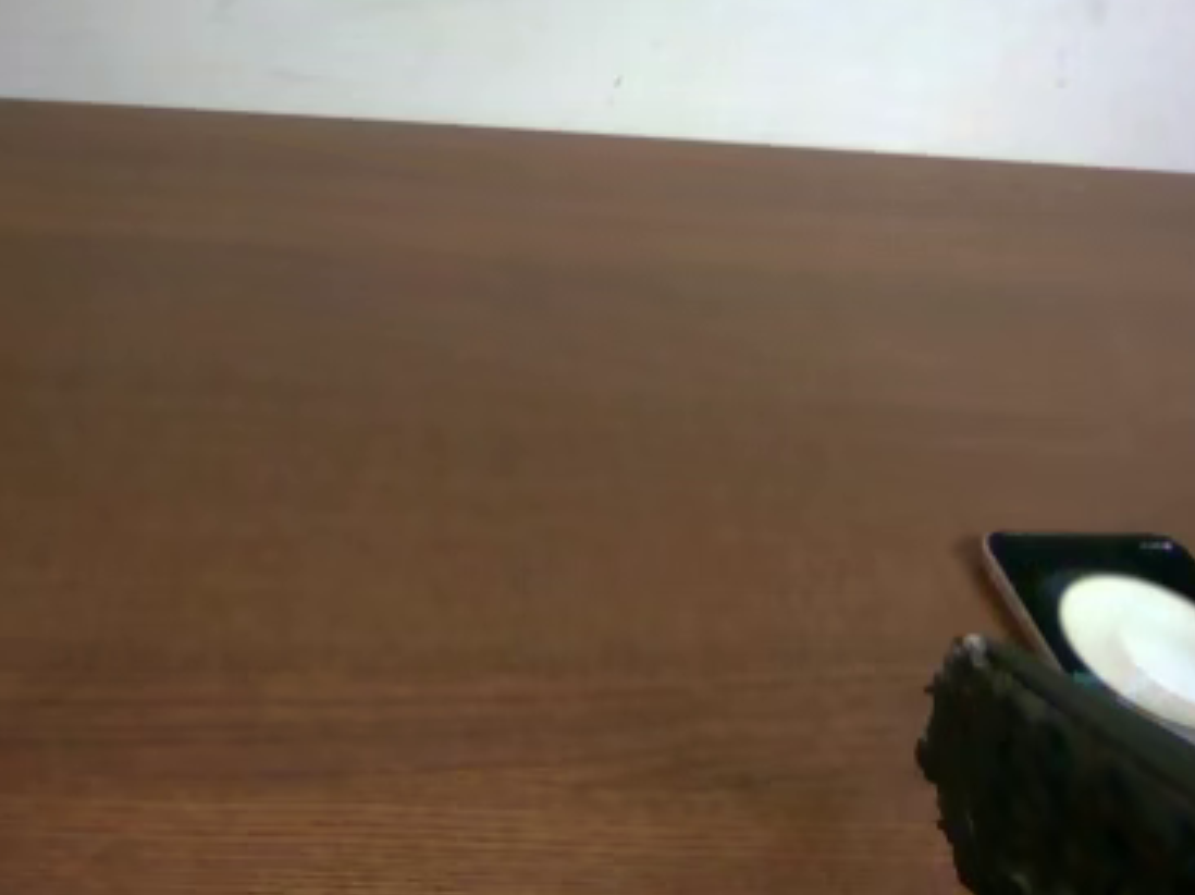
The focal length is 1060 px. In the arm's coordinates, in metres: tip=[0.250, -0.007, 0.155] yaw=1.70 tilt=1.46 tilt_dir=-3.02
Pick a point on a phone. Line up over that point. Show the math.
Phone: pixel (1121, 609)
Where the gripper would land: below the picture
Error right in the picture ~ 0.218 m
Error up in the picture ~ 0.168 m
Picture right, in the arm's axes = (cos(yaw), sin(yaw)) = (cos(1.70), sin(1.70)) = (-0.129, 0.992)
Picture up, in the arm's axes = (-sin(yaw), cos(yaw)) = (-0.992, -0.129)
Move = error right * picture right + error up * picture up = 0.218 * (-0.129, 0.992) + 0.168 * (-0.992, -0.129) = (-0.195, 0.195) m
Goal = tip + move = (0.250, -0.007) + (-0.195, 0.195) = (0.055, 0.188) m
Length of the move = sqrt((-0.195)**2 + 0.195**2) = 0.276 m
Lined up to begin with (within 0.02 m)? 0.276 >= 0.02, so no
